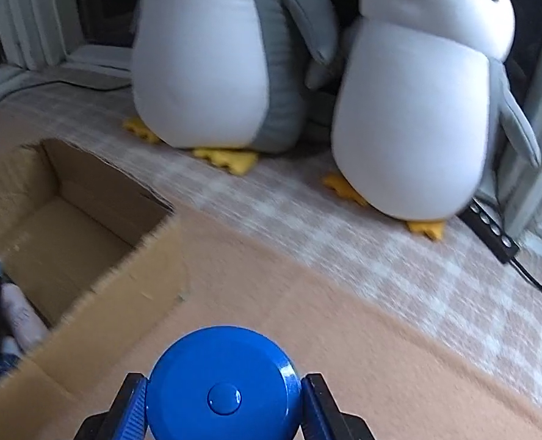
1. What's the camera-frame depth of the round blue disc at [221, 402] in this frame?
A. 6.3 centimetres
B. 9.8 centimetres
B
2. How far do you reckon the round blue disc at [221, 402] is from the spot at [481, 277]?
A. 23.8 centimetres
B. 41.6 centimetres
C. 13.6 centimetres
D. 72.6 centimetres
A
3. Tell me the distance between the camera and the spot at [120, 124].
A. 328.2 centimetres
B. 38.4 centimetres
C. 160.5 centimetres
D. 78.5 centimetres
B
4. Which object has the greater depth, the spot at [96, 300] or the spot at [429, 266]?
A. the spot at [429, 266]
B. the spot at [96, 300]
A
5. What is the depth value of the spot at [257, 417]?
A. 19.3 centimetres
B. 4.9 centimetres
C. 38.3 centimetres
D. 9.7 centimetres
D
